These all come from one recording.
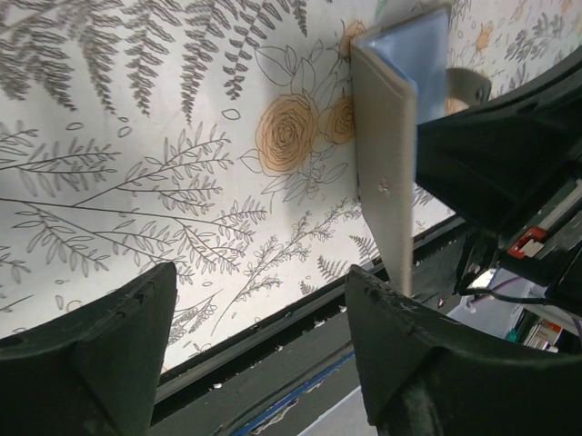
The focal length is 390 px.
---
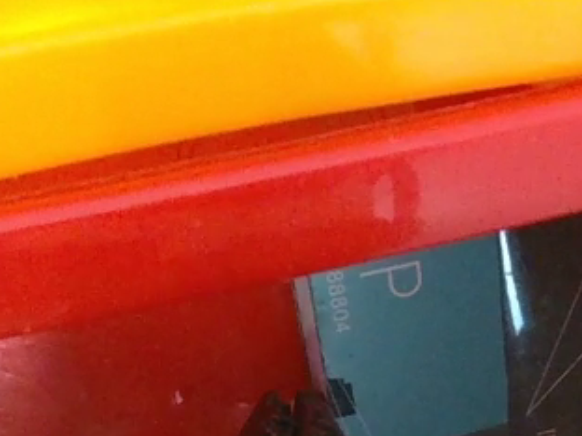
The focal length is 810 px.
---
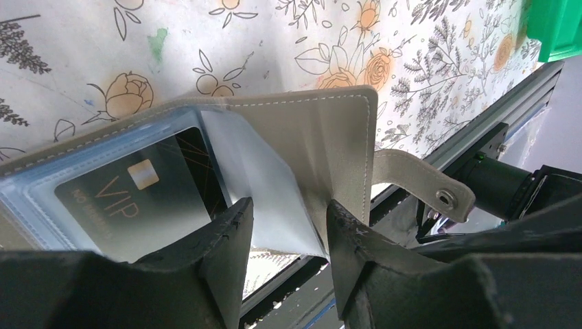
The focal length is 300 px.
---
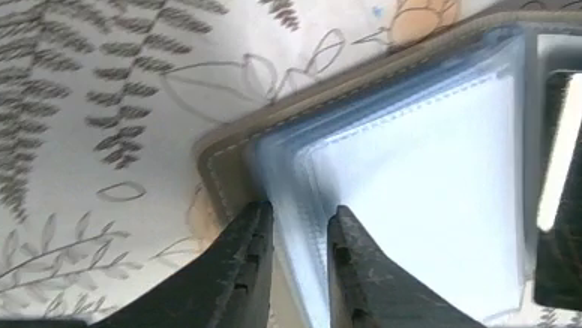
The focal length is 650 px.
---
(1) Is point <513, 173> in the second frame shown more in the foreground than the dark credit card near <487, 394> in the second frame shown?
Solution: Yep
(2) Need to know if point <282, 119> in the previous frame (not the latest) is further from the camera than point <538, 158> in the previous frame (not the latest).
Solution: Nope
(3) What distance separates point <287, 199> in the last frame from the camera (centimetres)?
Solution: 14.8 centimeters
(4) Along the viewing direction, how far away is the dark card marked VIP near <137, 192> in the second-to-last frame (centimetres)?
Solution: 12.7 centimeters
